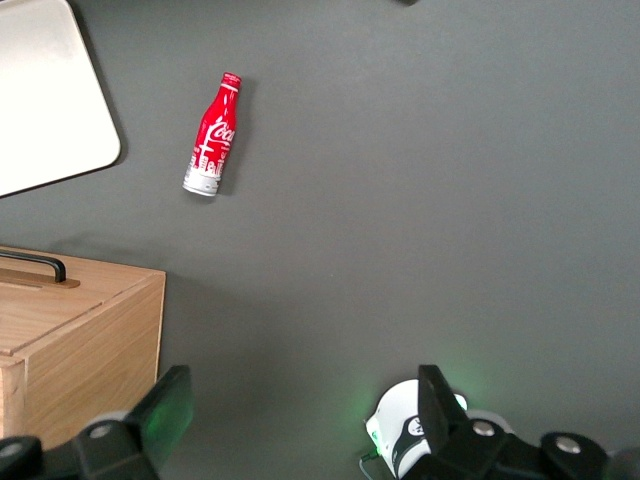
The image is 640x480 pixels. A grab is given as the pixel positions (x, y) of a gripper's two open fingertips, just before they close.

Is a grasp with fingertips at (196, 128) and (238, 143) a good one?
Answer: Yes

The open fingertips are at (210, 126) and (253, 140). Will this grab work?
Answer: No

